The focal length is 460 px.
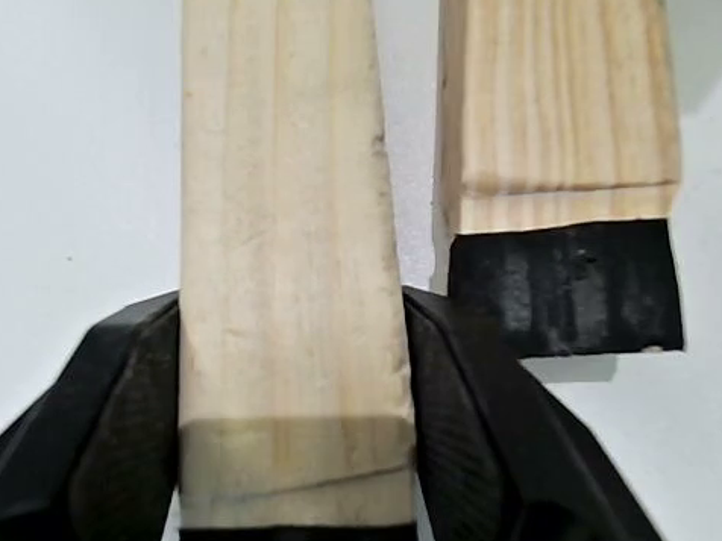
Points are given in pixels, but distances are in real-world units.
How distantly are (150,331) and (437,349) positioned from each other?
0.045 metres

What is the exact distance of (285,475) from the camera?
73 mm

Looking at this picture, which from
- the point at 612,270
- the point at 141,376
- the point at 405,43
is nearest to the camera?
the point at 141,376

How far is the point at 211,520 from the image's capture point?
71mm

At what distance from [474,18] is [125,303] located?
0.323 feet

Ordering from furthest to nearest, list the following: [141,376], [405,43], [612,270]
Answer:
[405,43], [612,270], [141,376]

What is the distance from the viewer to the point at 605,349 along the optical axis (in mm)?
85

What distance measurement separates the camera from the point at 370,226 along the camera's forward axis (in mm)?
85

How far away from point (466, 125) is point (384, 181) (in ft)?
0.069

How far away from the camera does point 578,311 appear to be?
0.287 ft

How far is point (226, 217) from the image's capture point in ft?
0.281

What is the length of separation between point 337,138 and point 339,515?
0.067 meters

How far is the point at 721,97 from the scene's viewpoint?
0.392ft

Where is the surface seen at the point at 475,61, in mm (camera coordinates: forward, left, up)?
(98, -23, 43)

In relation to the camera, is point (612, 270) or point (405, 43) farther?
point (405, 43)

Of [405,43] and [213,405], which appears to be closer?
[213,405]

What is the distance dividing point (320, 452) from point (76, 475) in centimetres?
3.5

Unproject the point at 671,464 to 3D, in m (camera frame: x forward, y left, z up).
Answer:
(0.098, -0.063, -0.040)

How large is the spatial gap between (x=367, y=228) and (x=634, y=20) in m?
0.072

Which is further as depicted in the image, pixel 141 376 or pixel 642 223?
pixel 642 223

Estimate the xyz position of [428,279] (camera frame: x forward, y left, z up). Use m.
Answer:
(0.107, -0.015, -0.002)

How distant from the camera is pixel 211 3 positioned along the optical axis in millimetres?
98

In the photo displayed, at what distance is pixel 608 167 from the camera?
0.092 metres
